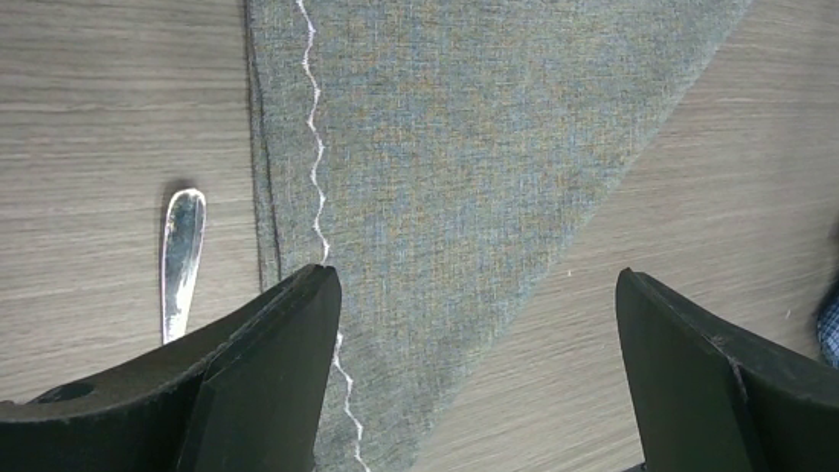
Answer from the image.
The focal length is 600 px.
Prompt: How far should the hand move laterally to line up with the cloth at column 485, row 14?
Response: Looks like 0.3cm right.

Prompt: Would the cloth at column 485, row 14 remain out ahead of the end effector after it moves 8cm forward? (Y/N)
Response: Y

